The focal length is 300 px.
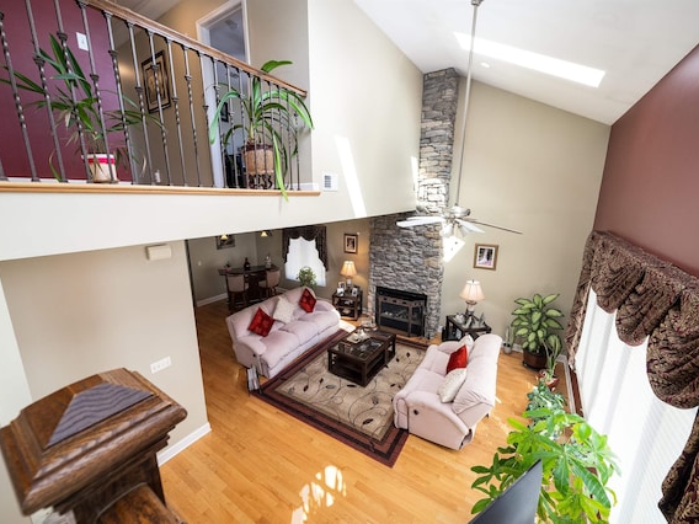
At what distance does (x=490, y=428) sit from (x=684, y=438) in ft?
7.74

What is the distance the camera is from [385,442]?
3483mm

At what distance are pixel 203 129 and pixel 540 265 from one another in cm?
554

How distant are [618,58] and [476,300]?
11.5 feet

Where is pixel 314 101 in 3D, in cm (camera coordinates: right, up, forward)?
(-33, 149, 282)

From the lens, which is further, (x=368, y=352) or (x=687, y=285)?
(x=368, y=352)

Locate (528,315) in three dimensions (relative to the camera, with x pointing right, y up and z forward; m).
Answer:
(2.83, -0.86, 4.98)

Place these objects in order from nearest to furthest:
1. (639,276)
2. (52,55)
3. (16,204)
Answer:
(16,204), (639,276), (52,55)

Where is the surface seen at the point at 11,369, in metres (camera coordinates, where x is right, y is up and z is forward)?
(-1.43, -0.46, 1.23)

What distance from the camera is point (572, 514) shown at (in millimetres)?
1712

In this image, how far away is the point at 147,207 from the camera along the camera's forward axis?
162cm

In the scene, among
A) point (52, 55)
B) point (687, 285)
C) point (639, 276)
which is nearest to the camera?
point (687, 285)

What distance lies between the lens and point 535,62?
10.3 ft

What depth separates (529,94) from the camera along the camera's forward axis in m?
4.38

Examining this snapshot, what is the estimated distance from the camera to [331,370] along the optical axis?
4.76 meters

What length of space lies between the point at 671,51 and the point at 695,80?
32 centimetres

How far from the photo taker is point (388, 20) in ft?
11.6

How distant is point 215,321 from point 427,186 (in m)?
5.27

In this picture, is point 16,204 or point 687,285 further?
point 687,285

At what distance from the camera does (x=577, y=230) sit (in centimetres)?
464

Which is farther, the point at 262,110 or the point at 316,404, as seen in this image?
the point at 316,404

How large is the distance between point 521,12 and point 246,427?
4.83m

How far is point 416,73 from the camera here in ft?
16.1
